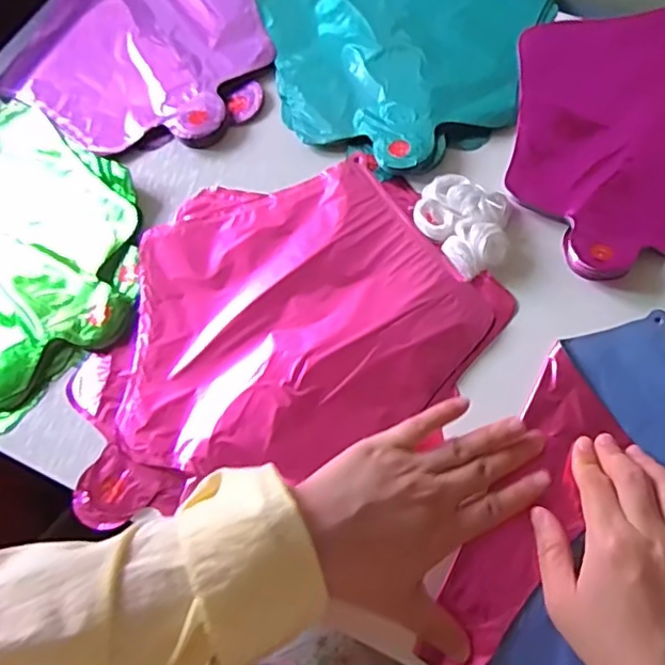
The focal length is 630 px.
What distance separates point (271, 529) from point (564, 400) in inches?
7.61

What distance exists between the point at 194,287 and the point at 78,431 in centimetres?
11.8

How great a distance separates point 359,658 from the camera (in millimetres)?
477

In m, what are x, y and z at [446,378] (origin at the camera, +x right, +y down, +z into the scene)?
(0.075, 0.030, 0.399)

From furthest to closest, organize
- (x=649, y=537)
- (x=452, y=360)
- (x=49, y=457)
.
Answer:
1. (x=49, y=457)
2. (x=452, y=360)
3. (x=649, y=537)

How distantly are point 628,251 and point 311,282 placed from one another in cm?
21.4

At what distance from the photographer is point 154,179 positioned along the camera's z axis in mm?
513

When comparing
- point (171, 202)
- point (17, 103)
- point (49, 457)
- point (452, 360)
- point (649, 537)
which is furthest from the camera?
point (17, 103)

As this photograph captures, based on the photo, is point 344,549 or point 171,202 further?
point 171,202

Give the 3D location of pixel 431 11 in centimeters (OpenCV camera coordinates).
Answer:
(8.5, -26.5, 52.3)

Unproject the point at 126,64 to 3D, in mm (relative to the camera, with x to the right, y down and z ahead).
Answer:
(-162, -220, 567)

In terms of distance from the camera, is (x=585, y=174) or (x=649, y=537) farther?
(x=585, y=174)

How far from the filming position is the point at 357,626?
47.6 cm

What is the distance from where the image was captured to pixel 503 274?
417 millimetres

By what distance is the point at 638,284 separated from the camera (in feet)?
1.284

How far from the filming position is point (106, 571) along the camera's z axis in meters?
0.300

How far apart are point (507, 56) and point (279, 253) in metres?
0.238

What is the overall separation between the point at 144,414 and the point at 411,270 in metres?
0.194

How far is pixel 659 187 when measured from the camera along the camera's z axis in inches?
15.94

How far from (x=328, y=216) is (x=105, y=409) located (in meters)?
0.195

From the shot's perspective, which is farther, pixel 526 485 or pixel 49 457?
pixel 49 457

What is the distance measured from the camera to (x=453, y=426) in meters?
0.384

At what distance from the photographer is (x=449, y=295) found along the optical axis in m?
0.413
